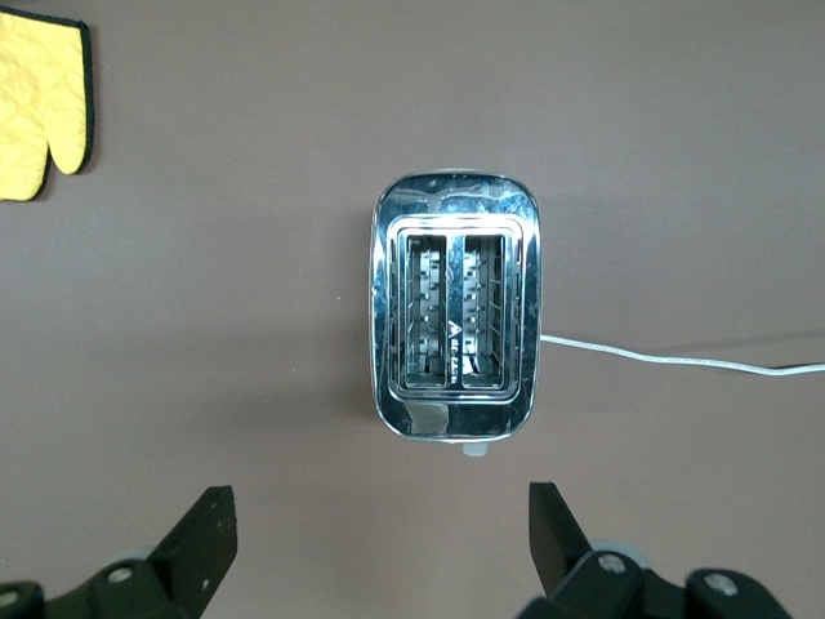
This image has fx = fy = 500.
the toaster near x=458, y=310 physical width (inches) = 6.0
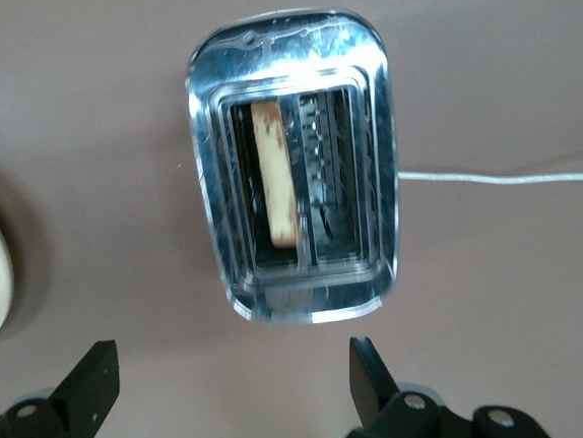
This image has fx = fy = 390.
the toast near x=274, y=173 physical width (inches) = 0.9
